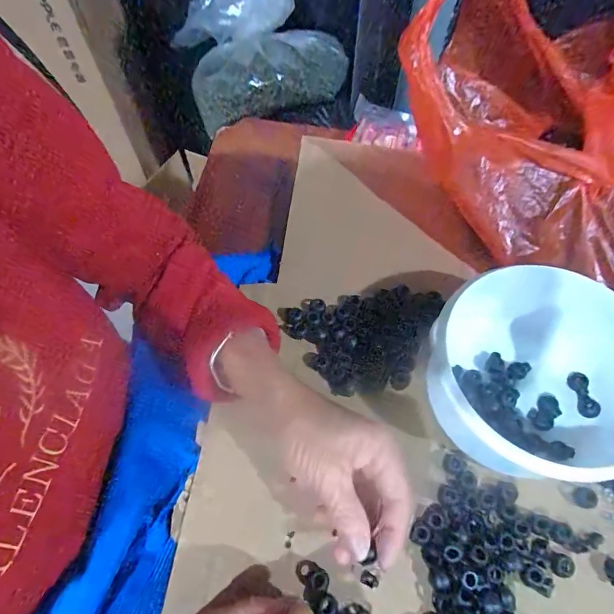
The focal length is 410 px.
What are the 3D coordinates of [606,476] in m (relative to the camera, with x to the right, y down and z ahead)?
(0.186, 0.106, 0.238)

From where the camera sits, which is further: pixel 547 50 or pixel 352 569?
pixel 547 50

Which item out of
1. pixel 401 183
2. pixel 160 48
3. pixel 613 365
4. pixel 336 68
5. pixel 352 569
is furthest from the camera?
pixel 160 48

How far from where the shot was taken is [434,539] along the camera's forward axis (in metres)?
0.272

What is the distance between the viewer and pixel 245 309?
328 mm

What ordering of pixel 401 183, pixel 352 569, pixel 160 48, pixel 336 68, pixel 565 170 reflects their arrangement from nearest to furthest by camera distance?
pixel 352 569 < pixel 565 170 < pixel 401 183 < pixel 336 68 < pixel 160 48

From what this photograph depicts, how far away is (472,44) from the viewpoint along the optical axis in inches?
15.63

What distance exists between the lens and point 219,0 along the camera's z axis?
84.3 centimetres

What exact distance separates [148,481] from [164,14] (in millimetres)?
944

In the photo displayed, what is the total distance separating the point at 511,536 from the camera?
10.85 inches

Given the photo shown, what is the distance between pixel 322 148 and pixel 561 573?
45.3 cm

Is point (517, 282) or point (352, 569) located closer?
point (352, 569)

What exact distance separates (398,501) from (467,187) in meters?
0.286

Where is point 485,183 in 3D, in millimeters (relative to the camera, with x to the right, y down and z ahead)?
(159, -105, 377)

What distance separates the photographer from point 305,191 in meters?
0.536

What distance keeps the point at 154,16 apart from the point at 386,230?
29.15 inches

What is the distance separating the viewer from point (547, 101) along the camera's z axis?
1.349 ft

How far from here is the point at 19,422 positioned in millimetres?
215

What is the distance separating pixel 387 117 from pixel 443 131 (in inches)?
7.44

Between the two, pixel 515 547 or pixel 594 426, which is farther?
pixel 594 426

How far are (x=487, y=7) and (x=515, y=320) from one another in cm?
26.4

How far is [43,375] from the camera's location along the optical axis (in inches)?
9.06

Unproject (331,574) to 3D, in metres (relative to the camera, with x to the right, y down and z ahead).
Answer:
(0.018, 0.193, 0.267)
